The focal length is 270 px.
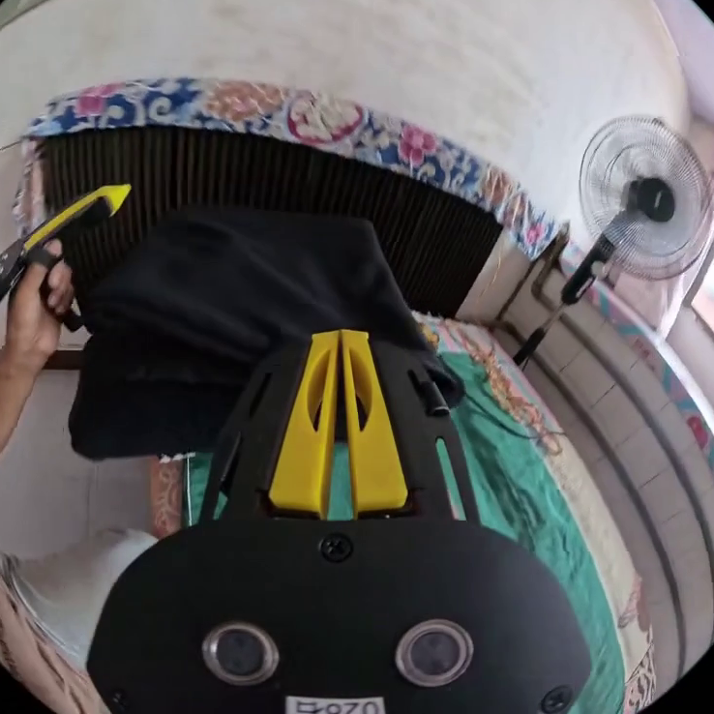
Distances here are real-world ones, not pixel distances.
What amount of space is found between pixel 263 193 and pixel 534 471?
96.1cm

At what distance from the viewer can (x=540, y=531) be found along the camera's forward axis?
17.69 inches

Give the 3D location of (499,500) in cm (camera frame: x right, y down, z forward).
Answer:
(30.8, 30.8, 49.6)

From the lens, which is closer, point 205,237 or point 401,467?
point 401,467

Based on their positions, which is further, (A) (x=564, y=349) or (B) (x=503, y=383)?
(A) (x=564, y=349)

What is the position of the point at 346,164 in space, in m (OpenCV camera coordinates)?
(-0.020, -0.491, 0.593)

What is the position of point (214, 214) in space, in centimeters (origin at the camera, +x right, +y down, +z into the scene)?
(-27.9, -27.9, 44.4)

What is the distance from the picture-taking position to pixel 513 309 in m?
1.41

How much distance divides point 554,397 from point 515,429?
2.414ft

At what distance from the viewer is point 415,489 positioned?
6.4 centimetres

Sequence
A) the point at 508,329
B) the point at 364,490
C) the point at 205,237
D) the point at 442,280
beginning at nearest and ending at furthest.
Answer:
the point at 364,490 → the point at 205,237 → the point at 442,280 → the point at 508,329

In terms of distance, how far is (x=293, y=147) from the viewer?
523 millimetres

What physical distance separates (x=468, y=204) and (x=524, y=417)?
0.68 metres

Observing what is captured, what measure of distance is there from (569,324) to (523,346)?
0.950 feet

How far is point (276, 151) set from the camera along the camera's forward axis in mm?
517

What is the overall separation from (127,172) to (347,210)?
1.951 ft

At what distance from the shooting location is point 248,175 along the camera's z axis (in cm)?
53.6

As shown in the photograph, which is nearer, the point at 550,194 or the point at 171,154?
the point at 171,154

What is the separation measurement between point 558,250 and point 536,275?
194 mm

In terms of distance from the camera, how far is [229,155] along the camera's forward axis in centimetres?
48.5

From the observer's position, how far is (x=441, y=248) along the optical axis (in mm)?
881

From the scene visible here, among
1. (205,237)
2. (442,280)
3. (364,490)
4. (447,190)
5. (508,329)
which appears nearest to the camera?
(364,490)

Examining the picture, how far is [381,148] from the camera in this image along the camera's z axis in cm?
57.8
